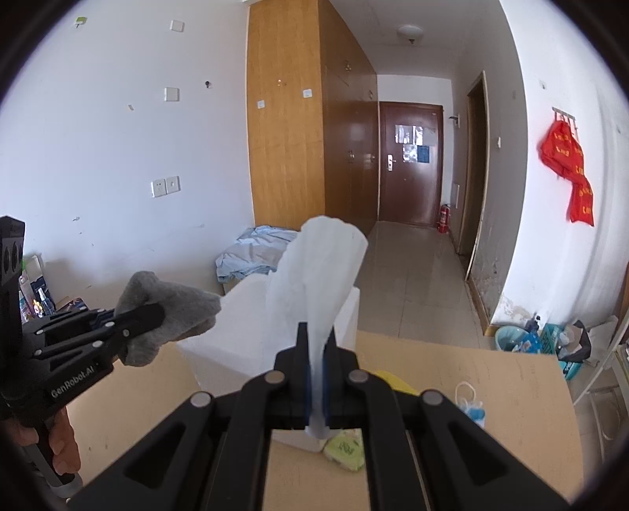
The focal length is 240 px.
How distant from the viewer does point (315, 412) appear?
88mm

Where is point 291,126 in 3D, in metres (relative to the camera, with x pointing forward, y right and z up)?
(1.386, -0.159, 0.926)

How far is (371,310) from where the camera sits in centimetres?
173.5

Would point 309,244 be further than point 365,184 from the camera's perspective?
No

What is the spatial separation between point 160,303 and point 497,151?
2.08m

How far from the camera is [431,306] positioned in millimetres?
1741

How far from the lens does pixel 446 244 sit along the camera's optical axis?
2.92m

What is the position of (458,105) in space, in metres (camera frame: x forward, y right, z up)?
(2.225, 1.907, 2.153)

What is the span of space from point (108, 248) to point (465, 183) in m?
3.21

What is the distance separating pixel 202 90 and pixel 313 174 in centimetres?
92.4

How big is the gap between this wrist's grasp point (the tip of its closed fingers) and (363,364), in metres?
0.31

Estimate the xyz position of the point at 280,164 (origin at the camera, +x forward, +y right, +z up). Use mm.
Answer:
(1532, -241, 706)

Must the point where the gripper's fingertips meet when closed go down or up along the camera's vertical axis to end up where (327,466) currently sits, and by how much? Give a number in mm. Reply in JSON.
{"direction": "down", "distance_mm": 215}

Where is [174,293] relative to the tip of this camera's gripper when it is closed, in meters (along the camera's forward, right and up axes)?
(0.025, -0.104, 0.017)

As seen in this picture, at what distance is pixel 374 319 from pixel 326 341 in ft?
5.36

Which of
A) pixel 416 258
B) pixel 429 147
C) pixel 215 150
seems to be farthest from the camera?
pixel 429 147

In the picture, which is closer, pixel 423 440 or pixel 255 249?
pixel 423 440

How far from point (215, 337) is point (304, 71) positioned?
163.7cm

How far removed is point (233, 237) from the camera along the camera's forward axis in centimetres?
161.0

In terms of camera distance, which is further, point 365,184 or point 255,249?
point 365,184

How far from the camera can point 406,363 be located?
0.38 metres

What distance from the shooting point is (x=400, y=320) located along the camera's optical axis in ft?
5.29

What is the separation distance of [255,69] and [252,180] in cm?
87.5

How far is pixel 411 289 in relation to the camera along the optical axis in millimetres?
1974

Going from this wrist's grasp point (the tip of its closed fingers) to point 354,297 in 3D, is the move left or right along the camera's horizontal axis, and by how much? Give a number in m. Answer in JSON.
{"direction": "right", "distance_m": 0.049}

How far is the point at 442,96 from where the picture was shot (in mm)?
2598

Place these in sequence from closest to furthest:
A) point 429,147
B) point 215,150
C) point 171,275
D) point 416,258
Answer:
point 171,275 < point 215,150 < point 416,258 < point 429,147
